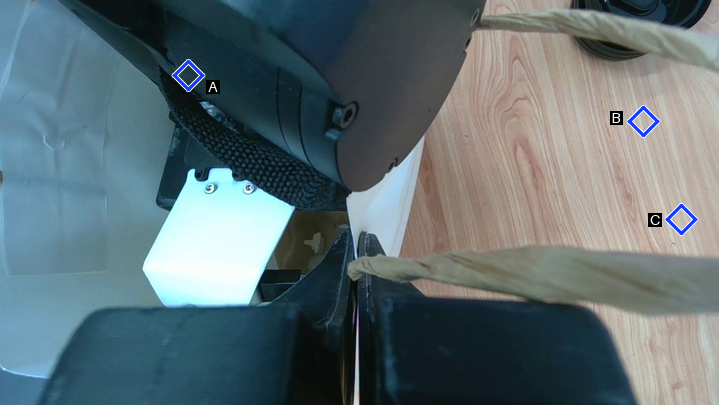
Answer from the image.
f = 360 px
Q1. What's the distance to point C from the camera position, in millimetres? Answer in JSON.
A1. {"estimate_mm": 329}

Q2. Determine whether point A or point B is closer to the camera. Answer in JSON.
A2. {"estimate": "point A"}

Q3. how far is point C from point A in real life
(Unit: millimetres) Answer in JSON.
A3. {"estimate_mm": 420}

